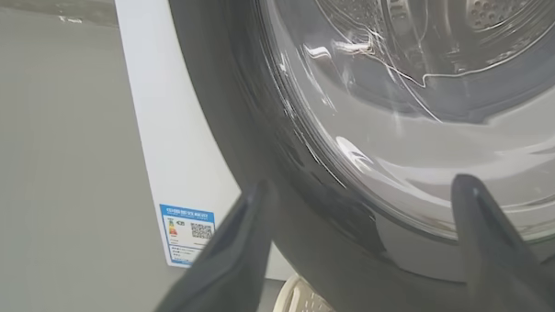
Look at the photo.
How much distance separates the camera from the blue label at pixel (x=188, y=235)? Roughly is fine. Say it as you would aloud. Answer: five hundred ninety-seven millimetres
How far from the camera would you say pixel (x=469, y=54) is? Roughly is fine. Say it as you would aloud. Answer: four hundred seventeen millimetres
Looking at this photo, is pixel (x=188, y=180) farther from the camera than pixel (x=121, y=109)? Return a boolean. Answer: false
